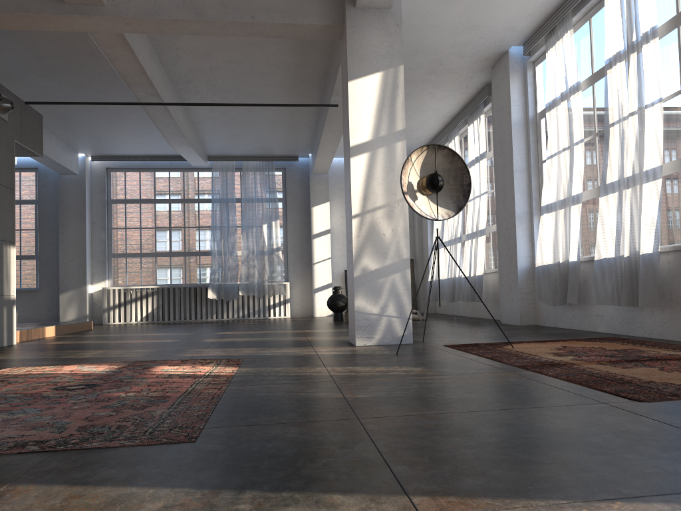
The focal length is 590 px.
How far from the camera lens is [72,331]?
10302mm

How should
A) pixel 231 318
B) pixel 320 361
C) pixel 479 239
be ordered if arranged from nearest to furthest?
pixel 320 361
pixel 479 239
pixel 231 318

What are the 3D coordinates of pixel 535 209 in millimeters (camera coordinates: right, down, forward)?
(2414, -830, 8361)

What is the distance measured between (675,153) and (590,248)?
176 cm

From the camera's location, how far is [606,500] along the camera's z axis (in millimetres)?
1435

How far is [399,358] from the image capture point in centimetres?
467

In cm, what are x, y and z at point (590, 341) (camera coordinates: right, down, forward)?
(210, 69, 551)

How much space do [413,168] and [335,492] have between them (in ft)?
14.3

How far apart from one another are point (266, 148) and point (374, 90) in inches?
318

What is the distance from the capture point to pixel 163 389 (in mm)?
3369

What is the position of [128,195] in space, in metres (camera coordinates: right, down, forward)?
(-5.73, -1.76, 14.20)

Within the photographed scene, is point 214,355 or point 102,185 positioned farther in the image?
point 102,185

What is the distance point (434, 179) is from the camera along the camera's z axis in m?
5.49

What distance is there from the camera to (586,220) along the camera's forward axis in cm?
714

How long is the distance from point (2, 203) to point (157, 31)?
3.20 m

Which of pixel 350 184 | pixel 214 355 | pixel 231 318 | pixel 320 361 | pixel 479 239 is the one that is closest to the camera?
pixel 320 361

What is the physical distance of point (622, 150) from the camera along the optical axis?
607 centimetres

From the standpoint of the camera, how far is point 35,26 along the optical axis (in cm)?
602

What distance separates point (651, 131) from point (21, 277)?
44.6 feet

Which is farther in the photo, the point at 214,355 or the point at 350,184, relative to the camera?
the point at 350,184

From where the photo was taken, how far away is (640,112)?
229 inches

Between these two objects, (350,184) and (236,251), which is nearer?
(350,184)

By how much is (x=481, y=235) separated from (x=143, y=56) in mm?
5985
